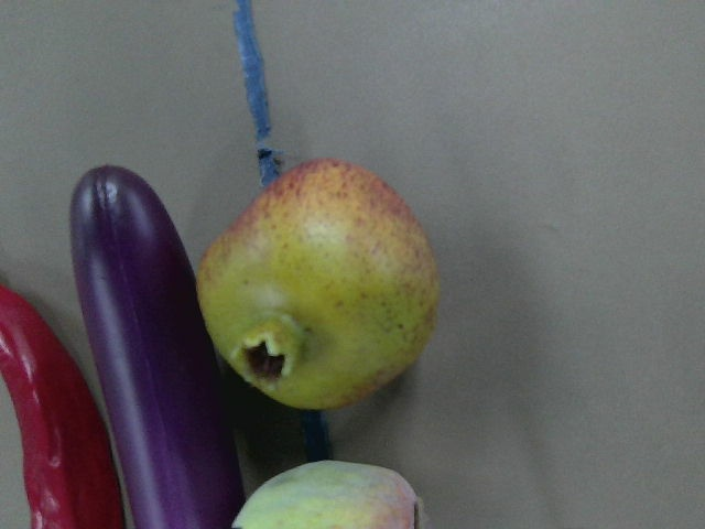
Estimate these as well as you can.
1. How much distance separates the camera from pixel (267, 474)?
0.211 m from the camera.
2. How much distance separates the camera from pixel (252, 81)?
0.221 m from the camera.
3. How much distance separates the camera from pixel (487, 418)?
0.203 m from the camera.
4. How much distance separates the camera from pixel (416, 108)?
0.213 m from the camera.
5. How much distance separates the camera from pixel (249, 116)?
0.220 m from the camera.
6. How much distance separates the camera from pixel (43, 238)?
0.228 m from the camera.
